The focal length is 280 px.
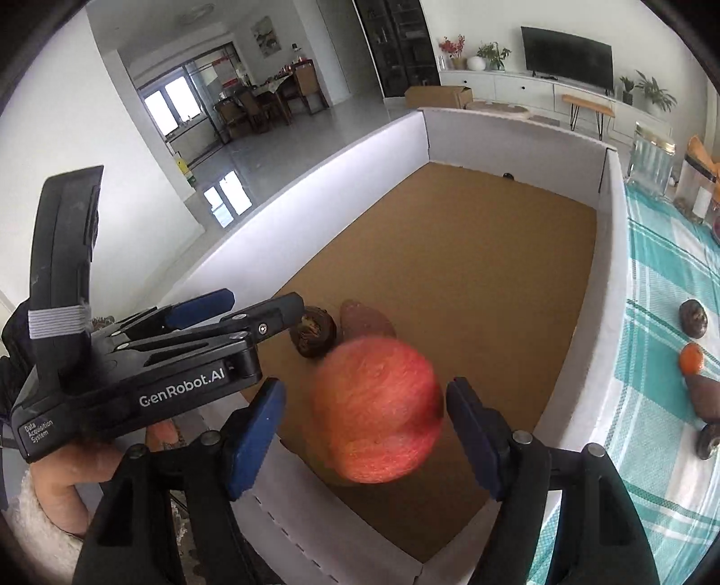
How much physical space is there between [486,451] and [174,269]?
2203mm

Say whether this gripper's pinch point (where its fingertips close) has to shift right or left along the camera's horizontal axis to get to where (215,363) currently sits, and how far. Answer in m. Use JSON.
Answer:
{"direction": "left", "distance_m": 0.059}

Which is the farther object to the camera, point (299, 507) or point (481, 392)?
point (481, 392)

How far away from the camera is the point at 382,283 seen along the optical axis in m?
0.274

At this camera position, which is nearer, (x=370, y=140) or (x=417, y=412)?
(x=417, y=412)

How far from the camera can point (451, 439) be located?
0.172 m

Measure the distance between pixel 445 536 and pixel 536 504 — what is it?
13.6 centimetres

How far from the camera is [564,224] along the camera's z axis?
25.7 centimetres

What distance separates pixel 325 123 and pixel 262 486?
11.573ft

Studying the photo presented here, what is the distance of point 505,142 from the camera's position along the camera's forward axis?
29.5 centimetres

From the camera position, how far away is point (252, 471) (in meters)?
0.071

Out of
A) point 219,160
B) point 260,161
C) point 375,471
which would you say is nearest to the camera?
point 375,471

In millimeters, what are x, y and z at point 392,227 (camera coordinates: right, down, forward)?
(34, -99, 322)

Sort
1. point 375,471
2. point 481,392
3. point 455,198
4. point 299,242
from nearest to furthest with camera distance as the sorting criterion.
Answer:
point 375,471 < point 481,392 < point 299,242 < point 455,198

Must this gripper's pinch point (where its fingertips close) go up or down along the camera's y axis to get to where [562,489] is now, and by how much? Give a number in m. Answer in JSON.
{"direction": "down", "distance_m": 0.019}

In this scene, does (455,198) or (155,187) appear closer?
(455,198)

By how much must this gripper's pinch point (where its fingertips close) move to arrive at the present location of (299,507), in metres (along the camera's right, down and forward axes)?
(-0.041, 0.086, 0.007)

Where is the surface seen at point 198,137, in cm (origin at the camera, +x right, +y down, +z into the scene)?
(-298.0, -310.3, 360.0)

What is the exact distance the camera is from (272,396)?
99 mm

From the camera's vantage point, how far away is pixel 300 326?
239 mm

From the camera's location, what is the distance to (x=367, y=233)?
0.328 m

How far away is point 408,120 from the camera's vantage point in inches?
13.11

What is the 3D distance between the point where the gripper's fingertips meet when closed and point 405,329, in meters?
0.114

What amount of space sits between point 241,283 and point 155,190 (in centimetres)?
178.3

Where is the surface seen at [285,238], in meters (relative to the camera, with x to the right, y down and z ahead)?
(-0.085, -0.077, 0.285)

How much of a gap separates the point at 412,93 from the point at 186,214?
7.745 feet

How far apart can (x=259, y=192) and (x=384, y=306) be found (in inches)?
84.90
